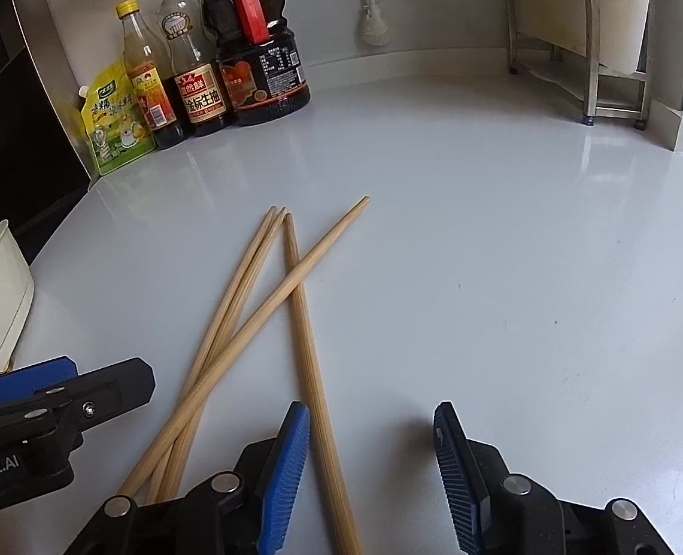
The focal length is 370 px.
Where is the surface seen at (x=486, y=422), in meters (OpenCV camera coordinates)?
(0.051, 0.051, 0.116)

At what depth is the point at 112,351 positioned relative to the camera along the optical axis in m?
0.191

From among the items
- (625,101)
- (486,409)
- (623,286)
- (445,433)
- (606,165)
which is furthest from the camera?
(625,101)

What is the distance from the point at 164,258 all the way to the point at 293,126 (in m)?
0.220

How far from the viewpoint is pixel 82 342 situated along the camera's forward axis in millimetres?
207

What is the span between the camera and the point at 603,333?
128mm

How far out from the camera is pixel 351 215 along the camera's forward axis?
21.9 cm

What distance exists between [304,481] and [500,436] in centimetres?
7.2

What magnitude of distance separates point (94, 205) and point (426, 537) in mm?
521

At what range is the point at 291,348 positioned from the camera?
0.528 ft

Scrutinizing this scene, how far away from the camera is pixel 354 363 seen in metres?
0.148

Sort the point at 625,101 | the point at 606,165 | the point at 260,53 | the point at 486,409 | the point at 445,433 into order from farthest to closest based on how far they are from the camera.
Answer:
1. the point at 260,53
2. the point at 625,101
3. the point at 606,165
4. the point at 486,409
5. the point at 445,433

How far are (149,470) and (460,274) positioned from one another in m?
0.168

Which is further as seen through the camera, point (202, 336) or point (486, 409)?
point (202, 336)

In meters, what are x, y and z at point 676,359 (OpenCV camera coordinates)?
(0.145, 0.029, 0.107)

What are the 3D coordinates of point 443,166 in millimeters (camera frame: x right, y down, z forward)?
(71, -81, 249)

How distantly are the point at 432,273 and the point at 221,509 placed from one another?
141 millimetres

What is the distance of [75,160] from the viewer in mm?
467

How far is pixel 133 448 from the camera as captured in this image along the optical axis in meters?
0.139

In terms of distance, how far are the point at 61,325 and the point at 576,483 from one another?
0.337 meters

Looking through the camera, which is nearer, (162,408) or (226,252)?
(162,408)

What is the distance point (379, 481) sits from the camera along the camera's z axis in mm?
110
